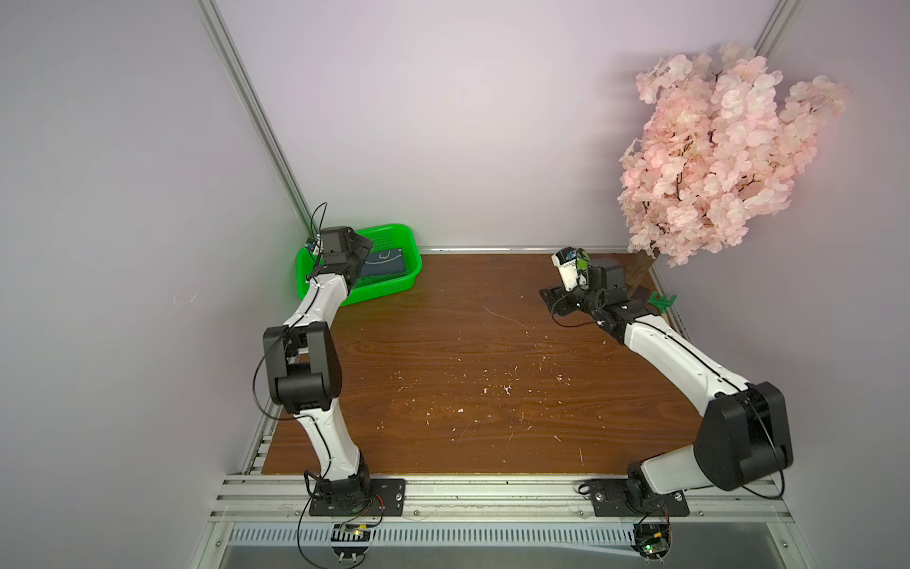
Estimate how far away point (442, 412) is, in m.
0.875
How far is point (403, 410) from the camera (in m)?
0.879
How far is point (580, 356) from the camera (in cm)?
96.8
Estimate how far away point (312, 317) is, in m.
0.554
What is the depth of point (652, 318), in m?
0.588
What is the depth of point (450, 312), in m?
1.084
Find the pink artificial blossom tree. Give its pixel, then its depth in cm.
(694, 172), 68.9 cm
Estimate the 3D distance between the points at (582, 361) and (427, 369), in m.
0.432
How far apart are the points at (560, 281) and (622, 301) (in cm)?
14.3
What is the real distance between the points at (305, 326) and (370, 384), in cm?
44.1
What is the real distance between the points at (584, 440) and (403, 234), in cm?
82.7
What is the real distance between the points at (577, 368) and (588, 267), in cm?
38.6
